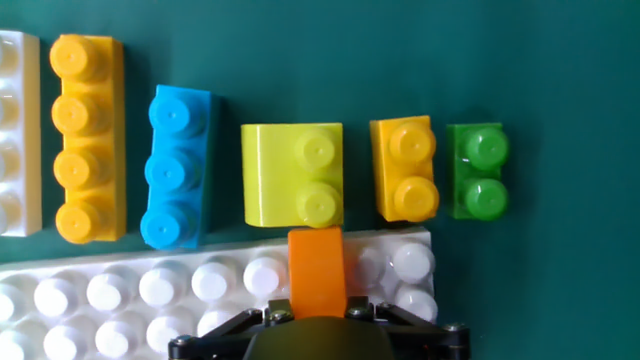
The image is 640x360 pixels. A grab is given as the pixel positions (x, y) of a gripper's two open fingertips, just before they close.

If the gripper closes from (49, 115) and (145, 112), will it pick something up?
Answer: Yes

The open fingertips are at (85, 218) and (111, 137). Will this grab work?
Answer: No

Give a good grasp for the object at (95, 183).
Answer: [[59, 139], [138, 142]]

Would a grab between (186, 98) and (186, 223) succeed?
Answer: No

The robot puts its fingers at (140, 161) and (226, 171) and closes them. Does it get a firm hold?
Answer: Yes

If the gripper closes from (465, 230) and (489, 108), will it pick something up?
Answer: Yes

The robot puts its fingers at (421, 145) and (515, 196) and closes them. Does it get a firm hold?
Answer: No

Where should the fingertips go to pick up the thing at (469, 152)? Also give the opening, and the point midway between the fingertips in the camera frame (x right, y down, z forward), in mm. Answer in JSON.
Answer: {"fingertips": [[471, 105], [477, 230]], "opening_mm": 87, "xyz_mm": [104, -12, 311]}

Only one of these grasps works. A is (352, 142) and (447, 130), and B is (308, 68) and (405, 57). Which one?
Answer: A

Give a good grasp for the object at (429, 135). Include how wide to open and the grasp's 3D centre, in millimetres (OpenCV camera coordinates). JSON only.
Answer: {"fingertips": [[361, 170], [443, 162]], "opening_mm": 54, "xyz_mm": [51, -13, 292]}

